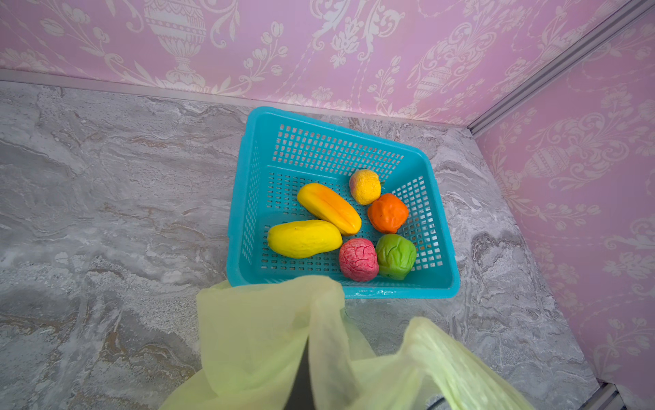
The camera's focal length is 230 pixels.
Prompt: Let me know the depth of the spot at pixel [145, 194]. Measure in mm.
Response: 347 mm.

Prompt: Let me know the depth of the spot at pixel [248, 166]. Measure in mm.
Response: 312 mm.

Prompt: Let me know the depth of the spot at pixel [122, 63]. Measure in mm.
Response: 390 mm.

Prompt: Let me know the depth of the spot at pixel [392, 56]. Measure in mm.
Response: 493 mm.

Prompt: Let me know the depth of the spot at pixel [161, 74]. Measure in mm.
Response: 420 mm.

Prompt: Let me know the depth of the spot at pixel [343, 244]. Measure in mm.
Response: 398 mm.

